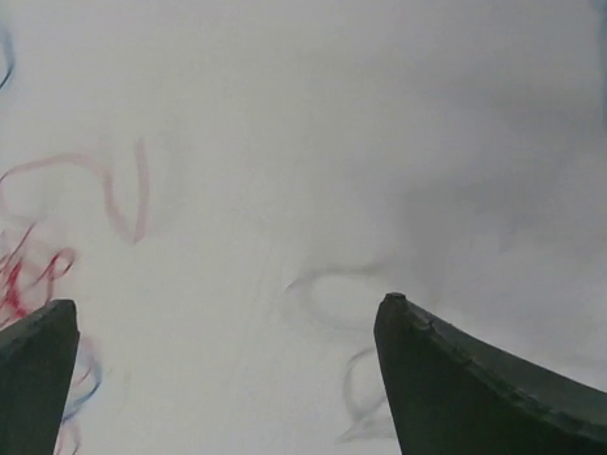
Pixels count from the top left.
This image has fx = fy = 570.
Prompt: Out of the spot at pixel [21, 102] and the spot at pixel [462, 279], which one is the farther away?
Response: It would be the spot at pixel [21, 102].

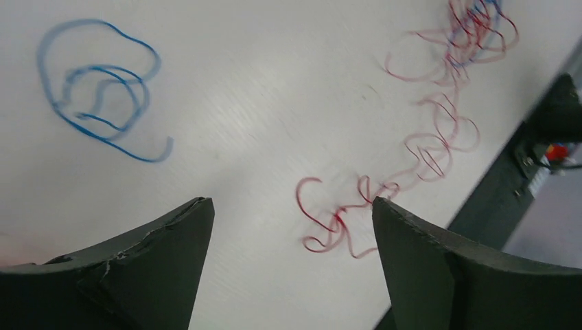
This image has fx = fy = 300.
Prompt: Out of the spot at pixel [237, 163] and the spot at pixel [114, 160], which one is the farther away?
Response: It would be the spot at pixel [237, 163].

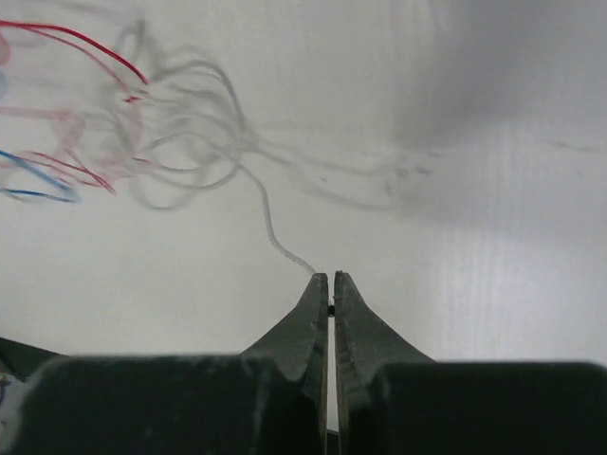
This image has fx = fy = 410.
Prompt: Out of the spot at pixel [552, 251] and the spot at pixel [176, 149], which one is the farther away?
Response: It would be the spot at pixel [176, 149].

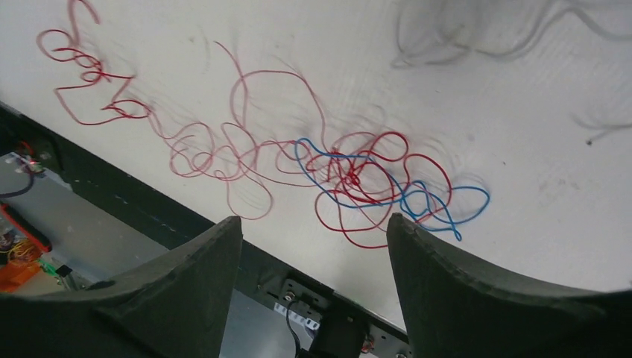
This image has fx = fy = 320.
Prompt: Out of the spot at pixel [270, 22] and the spot at pixel [261, 87], which one is the farther away?
Response: It would be the spot at pixel [261, 87].

